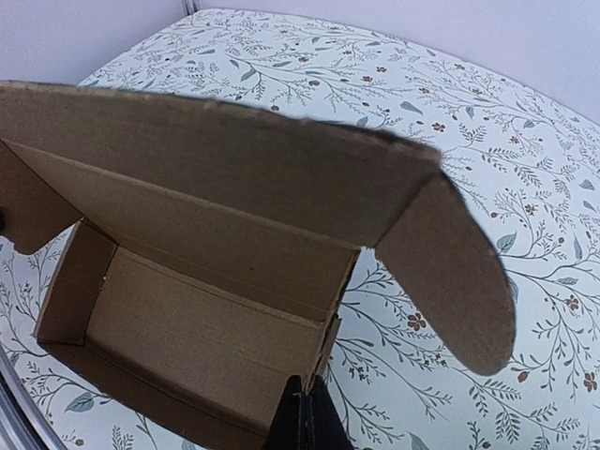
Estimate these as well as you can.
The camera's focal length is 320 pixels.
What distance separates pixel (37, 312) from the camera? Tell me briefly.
9 inches.

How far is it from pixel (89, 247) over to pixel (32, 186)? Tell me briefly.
3 inches or so.

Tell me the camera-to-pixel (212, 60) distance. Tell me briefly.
Around 18 inches.

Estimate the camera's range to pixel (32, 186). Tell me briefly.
I'd say 5 inches.

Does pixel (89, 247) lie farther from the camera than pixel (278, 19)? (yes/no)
no

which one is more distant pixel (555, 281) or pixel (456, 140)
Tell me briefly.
I'd go with pixel (456, 140).

